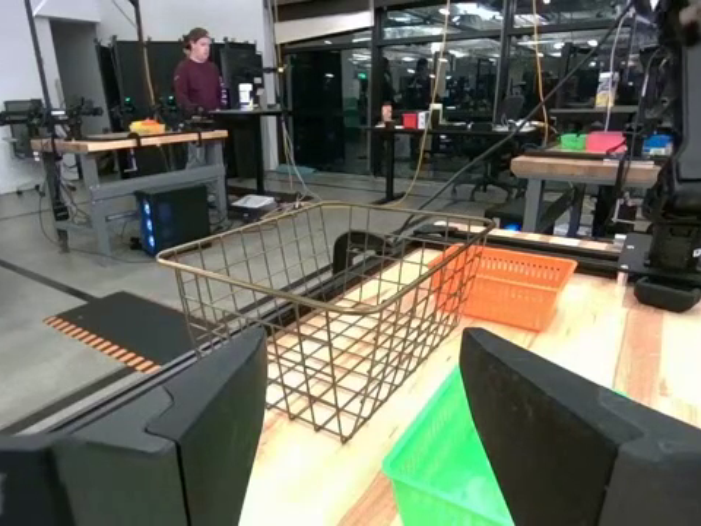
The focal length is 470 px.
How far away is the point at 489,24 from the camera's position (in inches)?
157.53

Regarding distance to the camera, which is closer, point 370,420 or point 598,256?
point 370,420

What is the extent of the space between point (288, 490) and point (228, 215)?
11.462ft

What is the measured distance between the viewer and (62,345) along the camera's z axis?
2.080 m

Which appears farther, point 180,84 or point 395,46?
point 395,46

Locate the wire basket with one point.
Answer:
(323, 313)

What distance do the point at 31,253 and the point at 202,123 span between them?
157.6 centimetres

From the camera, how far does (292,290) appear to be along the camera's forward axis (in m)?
0.610

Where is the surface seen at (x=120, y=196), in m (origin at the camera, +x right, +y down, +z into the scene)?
(-1.562, -0.452, 3.123)

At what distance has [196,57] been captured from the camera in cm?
343.8

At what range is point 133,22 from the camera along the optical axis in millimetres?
4371

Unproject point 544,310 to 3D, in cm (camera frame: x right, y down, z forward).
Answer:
(21.0, 5.2, 52.4)

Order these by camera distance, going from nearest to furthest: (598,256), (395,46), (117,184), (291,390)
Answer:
(291,390) → (598,256) → (117,184) → (395,46)

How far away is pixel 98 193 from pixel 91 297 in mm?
790

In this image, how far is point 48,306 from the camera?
247.8 cm

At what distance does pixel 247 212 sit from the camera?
3.618 meters

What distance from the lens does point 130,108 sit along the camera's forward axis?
140.06 inches

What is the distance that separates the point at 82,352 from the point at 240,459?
2.281 metres
